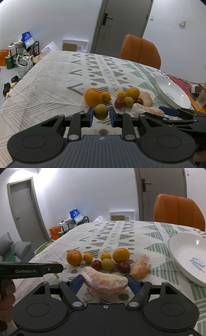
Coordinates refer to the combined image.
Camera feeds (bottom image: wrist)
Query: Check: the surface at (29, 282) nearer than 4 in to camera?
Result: No.
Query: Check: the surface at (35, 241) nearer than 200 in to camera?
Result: Yes.
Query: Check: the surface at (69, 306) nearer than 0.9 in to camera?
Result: No.
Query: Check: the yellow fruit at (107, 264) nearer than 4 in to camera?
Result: No.
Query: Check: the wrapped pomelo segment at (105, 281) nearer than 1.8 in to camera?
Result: No.
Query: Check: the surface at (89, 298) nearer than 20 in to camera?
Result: Yes.
